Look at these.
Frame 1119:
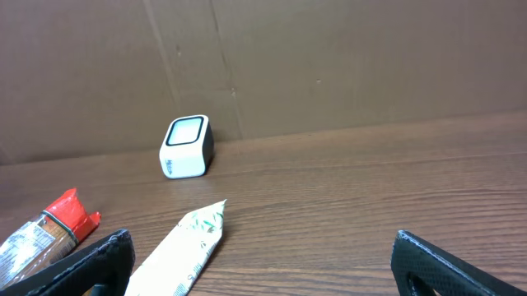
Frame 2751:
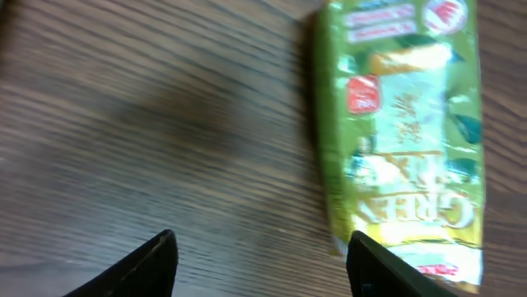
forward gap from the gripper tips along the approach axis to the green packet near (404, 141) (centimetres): 3.5
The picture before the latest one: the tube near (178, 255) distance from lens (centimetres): 30.0
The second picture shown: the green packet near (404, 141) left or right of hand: right
